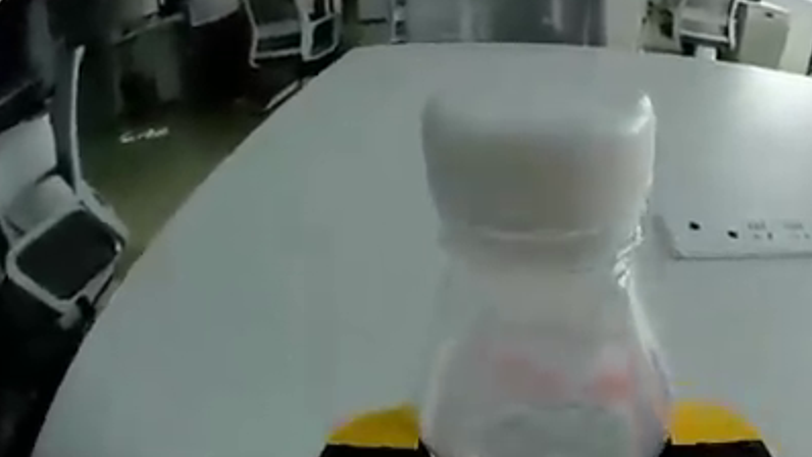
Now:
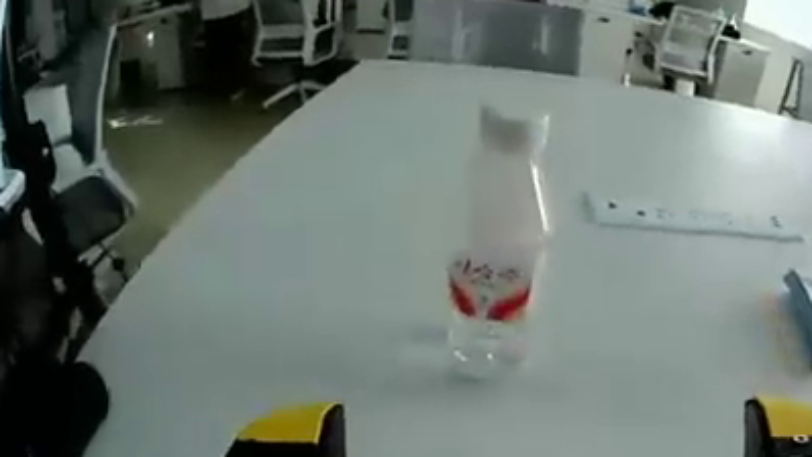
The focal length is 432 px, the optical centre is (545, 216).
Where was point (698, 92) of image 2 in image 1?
[722, 58]
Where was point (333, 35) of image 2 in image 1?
[333, 28]
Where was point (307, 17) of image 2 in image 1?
[301, 11]
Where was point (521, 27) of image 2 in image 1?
[529, 3]
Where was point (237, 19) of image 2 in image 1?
[232, 22]
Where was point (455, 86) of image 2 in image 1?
[462, 70]
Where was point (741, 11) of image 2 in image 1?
out of view
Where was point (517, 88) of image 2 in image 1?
[537, 66]
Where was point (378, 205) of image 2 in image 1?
[358, 256]
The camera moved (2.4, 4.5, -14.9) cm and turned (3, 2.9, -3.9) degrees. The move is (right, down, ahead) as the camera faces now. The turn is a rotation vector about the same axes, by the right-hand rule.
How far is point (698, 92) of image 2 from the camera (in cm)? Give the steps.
Match in image 1: (722, 58)
Lens distortion: too large to triangulate
Estimated depth ~ 326.8 cm
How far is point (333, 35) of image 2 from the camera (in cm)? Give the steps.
Match in image 1: (333, 28)
Lens distortion: too large to triangulate
Estimated depth ~ 256.2 cm
